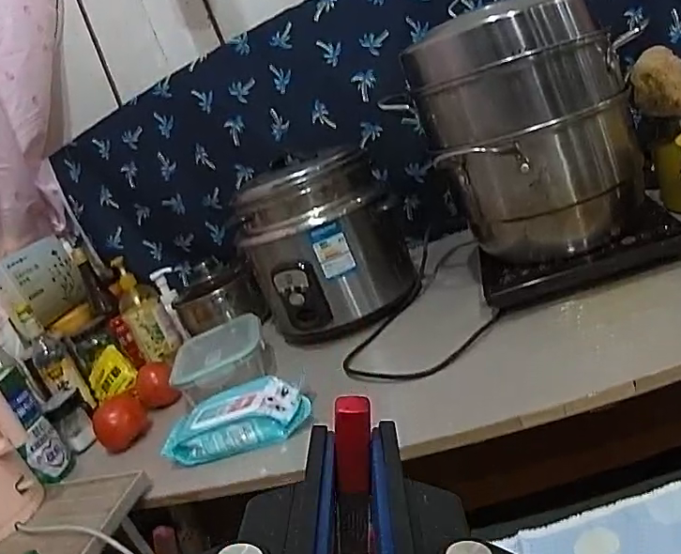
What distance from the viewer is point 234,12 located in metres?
1.119

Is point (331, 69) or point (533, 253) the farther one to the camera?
point (331, 69)

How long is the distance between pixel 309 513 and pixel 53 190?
1311 millimetres

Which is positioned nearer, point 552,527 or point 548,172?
point 552,527

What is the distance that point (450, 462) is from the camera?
66.2 centimetres

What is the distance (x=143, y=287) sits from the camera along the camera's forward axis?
3.522 feet

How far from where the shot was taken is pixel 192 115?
3.612 ft

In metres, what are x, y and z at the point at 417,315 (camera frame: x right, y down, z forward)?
(0.114, 0.056, 0.850)

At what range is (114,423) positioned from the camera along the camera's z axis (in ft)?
2.626

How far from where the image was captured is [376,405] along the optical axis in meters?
0.650

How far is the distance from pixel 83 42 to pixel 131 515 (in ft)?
3.490

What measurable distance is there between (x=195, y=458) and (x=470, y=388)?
1.119 ft

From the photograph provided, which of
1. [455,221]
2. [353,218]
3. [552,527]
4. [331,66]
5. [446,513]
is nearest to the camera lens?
[446,513]

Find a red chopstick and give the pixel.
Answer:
(354, 419)

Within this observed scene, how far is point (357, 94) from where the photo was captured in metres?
1.023

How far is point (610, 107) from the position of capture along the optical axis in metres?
0.642

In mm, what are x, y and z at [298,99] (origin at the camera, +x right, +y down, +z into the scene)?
(-78, -330, 1047)

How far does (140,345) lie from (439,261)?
1.888ft
